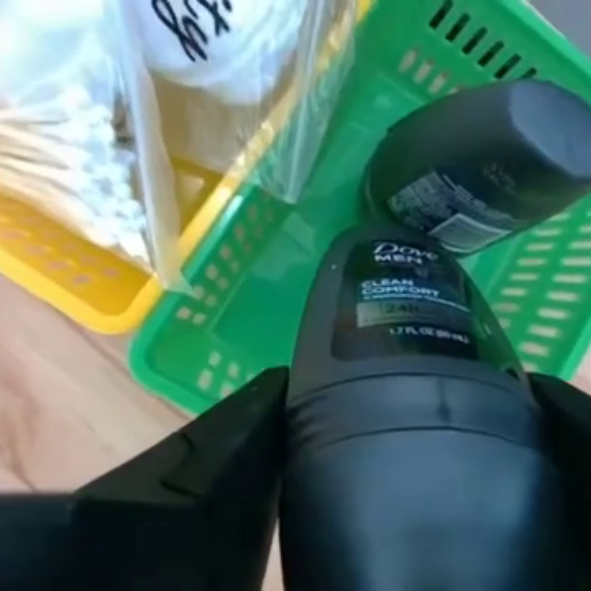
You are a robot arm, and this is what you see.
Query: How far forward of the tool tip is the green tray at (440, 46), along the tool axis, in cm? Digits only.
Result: 11.3
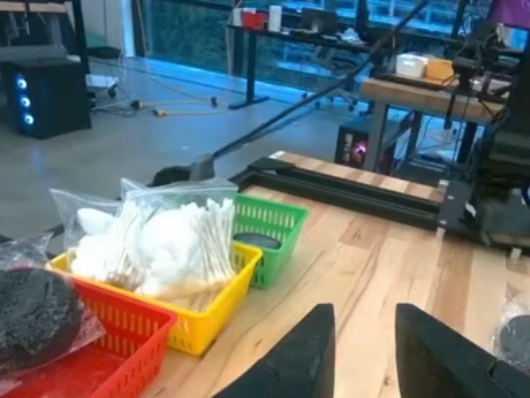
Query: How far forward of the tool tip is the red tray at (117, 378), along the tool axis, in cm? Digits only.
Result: 13.2
